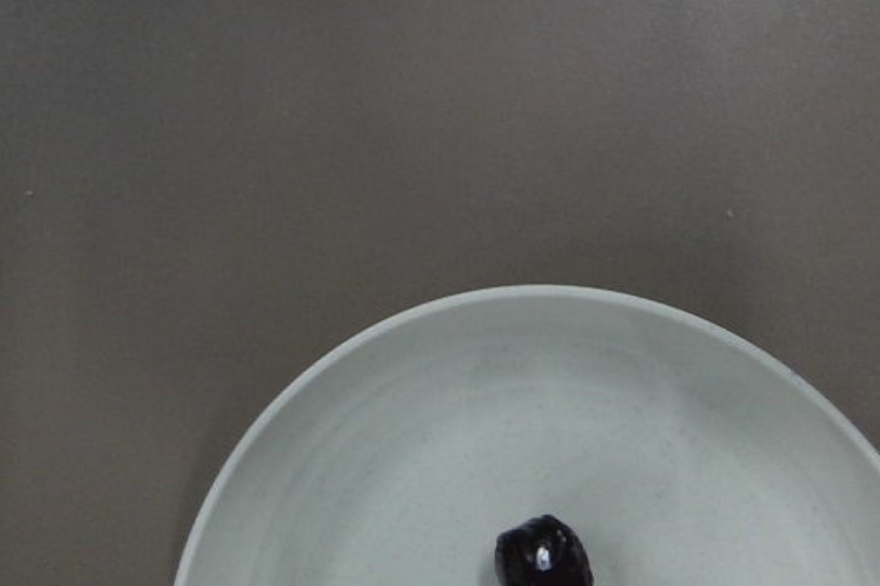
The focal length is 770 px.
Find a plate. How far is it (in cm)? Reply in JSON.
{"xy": [414, 445], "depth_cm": 22.0}
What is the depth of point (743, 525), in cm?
20.7
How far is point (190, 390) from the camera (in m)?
0.238
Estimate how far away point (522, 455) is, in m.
0.218
